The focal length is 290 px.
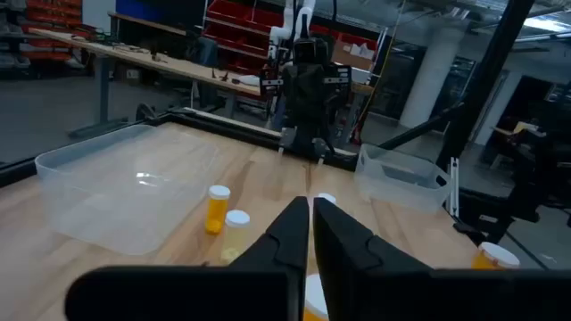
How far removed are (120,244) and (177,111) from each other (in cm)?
56.2

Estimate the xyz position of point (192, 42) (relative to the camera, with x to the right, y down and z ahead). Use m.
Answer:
(-1.056, -1.347, 3.182)

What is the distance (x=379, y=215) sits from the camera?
1.834 ft

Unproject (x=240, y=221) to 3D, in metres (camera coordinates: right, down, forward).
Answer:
(-0.053, 0.064, 0.322)

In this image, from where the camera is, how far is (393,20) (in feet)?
14.534

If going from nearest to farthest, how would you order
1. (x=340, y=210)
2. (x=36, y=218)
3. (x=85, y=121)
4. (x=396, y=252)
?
(x=396, y=252) → (x=340, y=210) → (x=36, y=218) → (x=85, y=121)

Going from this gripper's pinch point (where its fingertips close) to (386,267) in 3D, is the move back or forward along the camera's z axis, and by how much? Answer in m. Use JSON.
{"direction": "back", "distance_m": 0.051}

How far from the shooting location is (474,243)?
56.0 centimetres

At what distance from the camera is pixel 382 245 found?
6.8 centimetres

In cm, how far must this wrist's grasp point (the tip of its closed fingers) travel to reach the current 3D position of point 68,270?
29.3

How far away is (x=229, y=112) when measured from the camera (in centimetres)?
313.1

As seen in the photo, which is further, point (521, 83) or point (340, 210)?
point (521, 83)

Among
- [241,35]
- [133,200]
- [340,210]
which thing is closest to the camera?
[340,210]

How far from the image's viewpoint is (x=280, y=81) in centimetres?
60.7

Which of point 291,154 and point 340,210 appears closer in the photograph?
point 340,210

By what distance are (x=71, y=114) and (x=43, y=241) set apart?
3.299m

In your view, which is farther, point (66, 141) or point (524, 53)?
point (524, 53)

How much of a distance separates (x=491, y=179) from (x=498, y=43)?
3.673 meters

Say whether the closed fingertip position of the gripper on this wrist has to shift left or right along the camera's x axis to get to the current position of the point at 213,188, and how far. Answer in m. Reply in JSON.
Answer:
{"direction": "left", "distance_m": 0.106}

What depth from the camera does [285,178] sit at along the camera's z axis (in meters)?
0.612

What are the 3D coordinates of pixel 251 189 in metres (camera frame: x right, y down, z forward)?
(-0.067, 0.047, 0.530)

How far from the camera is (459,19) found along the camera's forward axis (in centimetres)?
431.0

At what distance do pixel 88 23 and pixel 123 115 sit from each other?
183.9 centimetres

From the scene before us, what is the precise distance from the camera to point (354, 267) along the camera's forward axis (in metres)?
0.062

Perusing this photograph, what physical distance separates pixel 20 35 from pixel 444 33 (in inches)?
220.62

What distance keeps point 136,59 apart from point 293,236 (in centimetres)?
261.2

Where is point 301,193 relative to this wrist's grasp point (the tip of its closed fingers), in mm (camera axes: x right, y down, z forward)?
(16, 40, 455)
